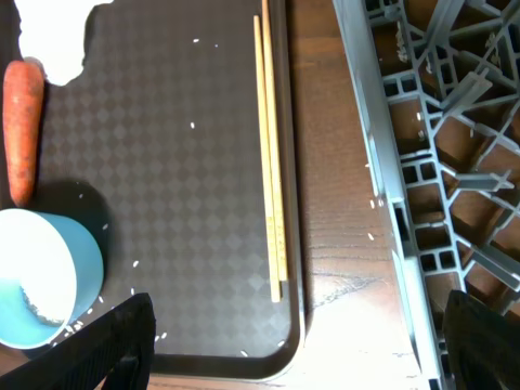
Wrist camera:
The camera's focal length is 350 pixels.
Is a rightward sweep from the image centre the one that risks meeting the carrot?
no

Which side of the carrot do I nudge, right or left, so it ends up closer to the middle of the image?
left

